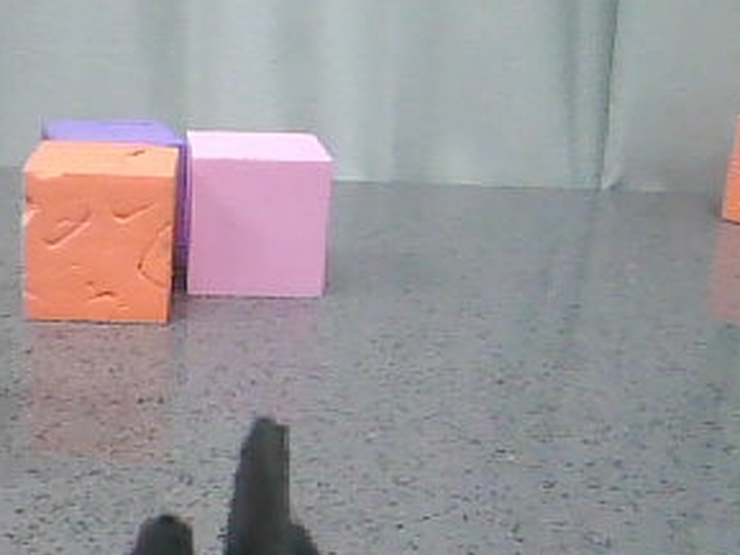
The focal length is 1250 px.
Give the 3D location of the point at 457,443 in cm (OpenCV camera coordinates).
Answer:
(2.8, 5.5, 41.5)

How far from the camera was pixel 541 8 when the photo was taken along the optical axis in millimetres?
776

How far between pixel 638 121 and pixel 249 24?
245 mm

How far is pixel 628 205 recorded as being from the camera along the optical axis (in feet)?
2.513

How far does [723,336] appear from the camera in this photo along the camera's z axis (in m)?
0.542

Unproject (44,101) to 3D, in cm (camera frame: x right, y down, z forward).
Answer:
(-20.0, -10.9, 76.1)

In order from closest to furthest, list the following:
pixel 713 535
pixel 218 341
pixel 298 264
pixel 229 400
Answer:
pixel 713 535 → pixel 229 400 → pixel 218 341 → pixel 298 264

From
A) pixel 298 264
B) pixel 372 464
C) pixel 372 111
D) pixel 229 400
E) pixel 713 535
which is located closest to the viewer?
pixel 713 535

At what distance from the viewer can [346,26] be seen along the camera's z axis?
767mm

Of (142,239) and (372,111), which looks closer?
(142,239)

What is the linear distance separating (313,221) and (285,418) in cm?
14.0

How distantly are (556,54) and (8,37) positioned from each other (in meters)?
0.332

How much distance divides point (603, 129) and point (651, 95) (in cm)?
3.4

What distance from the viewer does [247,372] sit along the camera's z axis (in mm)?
463

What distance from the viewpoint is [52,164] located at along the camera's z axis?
1.625ft

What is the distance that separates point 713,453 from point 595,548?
86 mm

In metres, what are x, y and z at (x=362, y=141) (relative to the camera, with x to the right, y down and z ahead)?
(-0.005, -0.084, 0.788)

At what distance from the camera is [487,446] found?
417 millimetres

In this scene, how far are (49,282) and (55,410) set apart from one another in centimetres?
9.4

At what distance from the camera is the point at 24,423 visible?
40.3 centimetres

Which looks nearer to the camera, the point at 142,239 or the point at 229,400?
the point at 229,400

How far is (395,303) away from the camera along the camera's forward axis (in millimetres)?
557

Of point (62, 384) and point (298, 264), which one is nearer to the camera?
point (62, 384)
